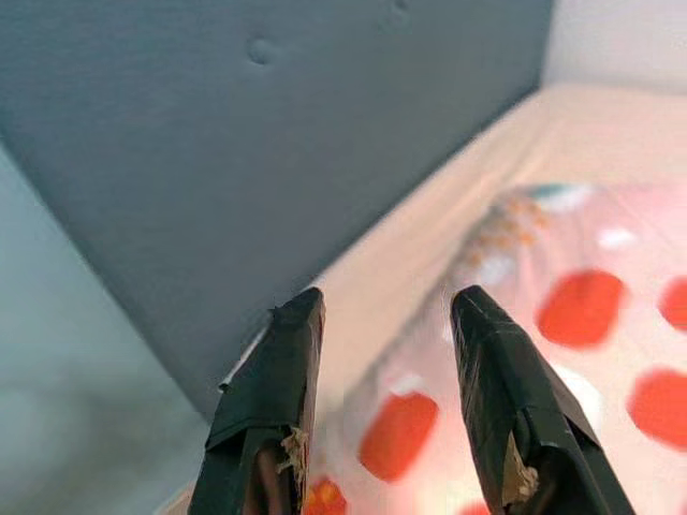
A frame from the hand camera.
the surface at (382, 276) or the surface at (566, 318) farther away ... the surface at (382, 276)
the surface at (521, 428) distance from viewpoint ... 7 cm
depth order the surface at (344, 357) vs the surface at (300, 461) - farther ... the surface at (344, 357)
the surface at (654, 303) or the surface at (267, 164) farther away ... the surface at (267, 164)
